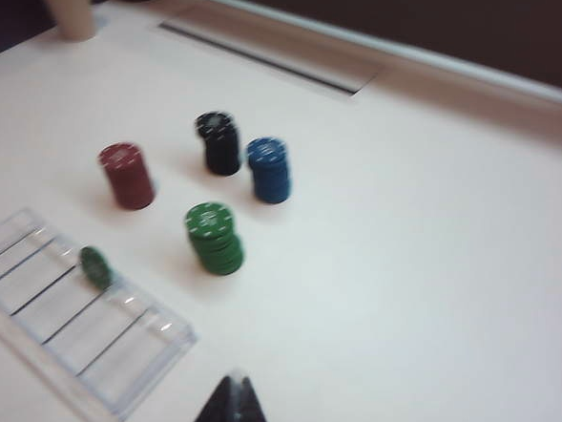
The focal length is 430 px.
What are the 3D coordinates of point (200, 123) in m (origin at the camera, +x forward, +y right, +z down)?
(0.435, -0.081, -0.088)

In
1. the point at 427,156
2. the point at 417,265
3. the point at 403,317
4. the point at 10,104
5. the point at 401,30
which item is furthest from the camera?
the point at 401,30

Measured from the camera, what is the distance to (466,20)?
0.55 metres

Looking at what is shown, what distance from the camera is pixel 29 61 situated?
24.86 inches

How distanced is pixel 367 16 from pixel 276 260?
427mm

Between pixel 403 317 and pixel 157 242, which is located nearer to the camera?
pixel 403 317

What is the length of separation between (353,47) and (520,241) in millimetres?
403

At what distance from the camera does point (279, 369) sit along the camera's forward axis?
0.31m

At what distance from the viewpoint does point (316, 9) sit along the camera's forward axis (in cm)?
67.1

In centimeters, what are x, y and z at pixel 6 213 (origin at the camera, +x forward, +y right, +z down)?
(42.1, -26.7, 0.2)

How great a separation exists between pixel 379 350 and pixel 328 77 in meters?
0.40

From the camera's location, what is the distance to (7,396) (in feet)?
0.98

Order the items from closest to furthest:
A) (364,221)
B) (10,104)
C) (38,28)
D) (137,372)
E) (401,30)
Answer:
(137,372) → (364,221) → (10,104) → (401,30) → (38,28)

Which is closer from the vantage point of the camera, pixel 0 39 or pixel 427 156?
pixel 427 156

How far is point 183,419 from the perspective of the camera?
0.29 metres

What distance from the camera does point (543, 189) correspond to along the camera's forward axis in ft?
1.45

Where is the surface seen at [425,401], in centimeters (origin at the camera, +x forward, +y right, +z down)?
(29.7, 9.8, 12.9)

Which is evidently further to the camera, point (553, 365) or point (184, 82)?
point (184, 82)

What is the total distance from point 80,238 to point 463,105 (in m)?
0.47

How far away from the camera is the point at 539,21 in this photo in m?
0.51

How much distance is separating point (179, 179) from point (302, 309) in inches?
7.84

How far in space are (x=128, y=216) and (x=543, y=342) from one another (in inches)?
14.44

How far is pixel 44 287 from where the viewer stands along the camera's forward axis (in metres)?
0.36
